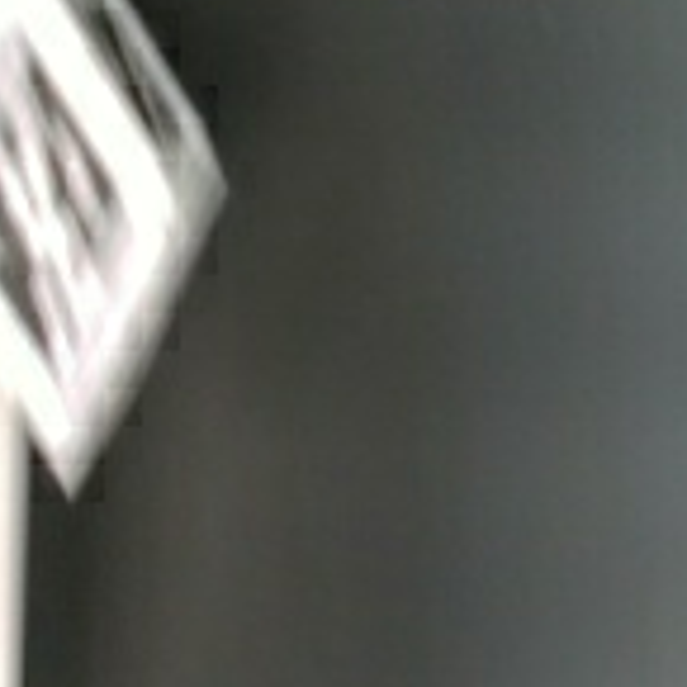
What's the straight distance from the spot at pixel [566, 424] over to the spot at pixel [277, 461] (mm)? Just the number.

62

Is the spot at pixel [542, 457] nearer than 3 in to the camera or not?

nope

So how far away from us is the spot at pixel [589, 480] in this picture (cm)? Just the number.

15.7

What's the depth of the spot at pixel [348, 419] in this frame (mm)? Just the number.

160

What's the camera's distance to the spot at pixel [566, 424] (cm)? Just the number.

15.6

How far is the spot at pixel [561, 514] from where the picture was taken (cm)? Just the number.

15.8

